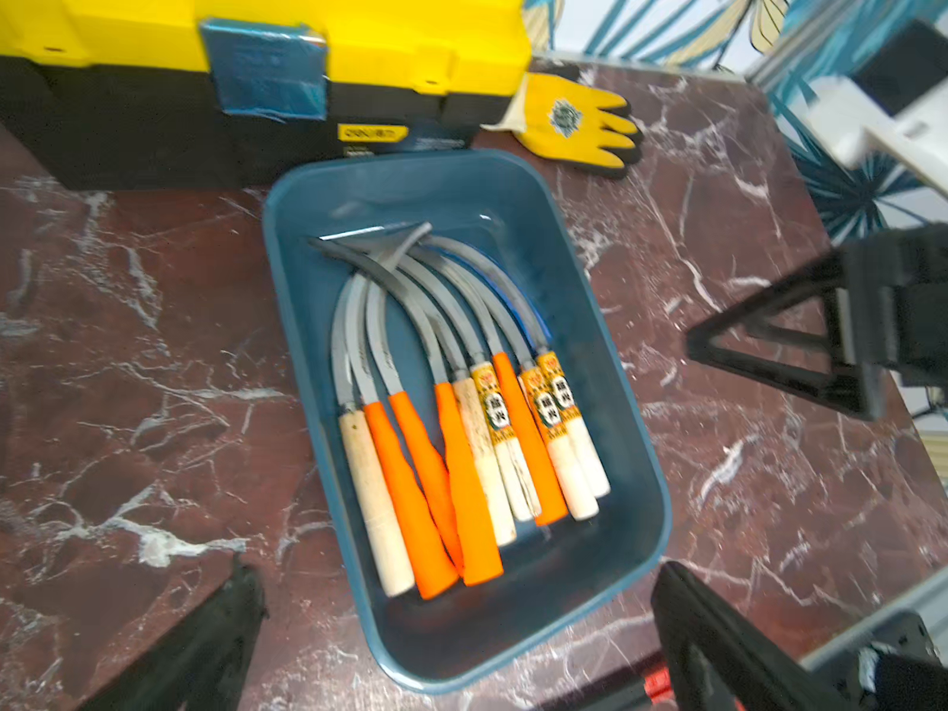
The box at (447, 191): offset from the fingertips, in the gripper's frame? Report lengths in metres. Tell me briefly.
Shift 0.01 m left, 0.05 m up and 0.34 m forward.

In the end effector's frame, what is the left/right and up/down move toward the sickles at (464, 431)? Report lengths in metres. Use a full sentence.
It's 0.01 m right and 0.12 m down in the gripper's frame.

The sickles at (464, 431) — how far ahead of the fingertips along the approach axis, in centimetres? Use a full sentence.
The remaining forward travel before the fingers are even with the sickles at (464, 431) is 21 cm.

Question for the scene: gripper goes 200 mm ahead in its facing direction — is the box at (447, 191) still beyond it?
yes

